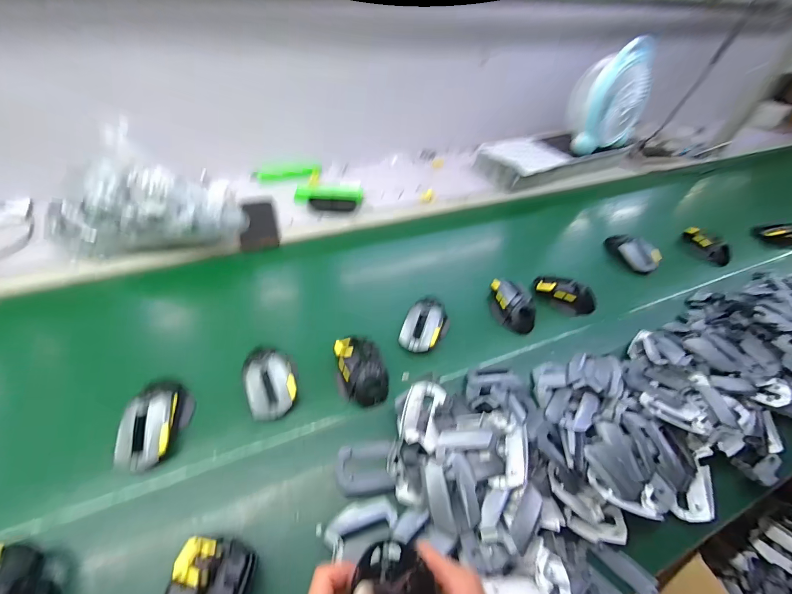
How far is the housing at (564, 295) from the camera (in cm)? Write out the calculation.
Endpoints: (534, 279), (595, 309)
Real size ≈ 13.1 cm
Apparent size = √((595 − 534)² + (309 − 279)²) = 68 px
Focal length ≈ 350 px
Depth = focal length × real size / apparent size = 350 × 13.1 / 68 = 67.4 cm
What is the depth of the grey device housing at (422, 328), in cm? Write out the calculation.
Endpoints: (438, 300), (405, 350)
Real size ≈ 9.9 cm
Apparent size = √((438 − 405)² + (350 − 300)²) = 60 px
Depth = focal length × real size / apparent size = 350 × 9.9 / 60 = 57.8 cm
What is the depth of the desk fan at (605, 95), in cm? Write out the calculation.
Endpoints: (639, 35), (587, 154)
Real size ≈ 35.0 cm
Apparent size = √((639 − 587)² + (154 − 35)²) = 130 px
Depth = focal length × real size / apparent size = 350 × 35.0 / 130 = 94.2 cm
